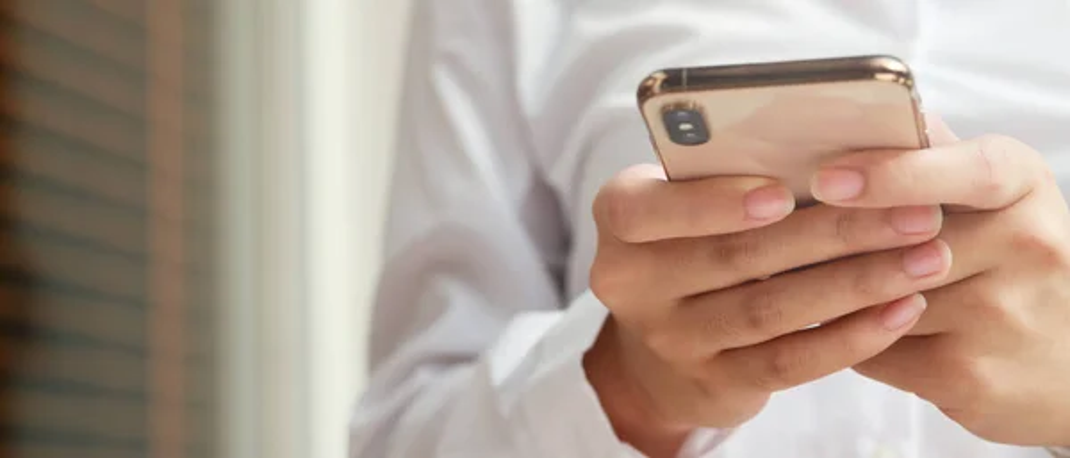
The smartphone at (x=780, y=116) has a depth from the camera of 500 millimetres.
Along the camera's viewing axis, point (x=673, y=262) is 549 millimetres out.
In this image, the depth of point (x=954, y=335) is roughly 552 millimetres.
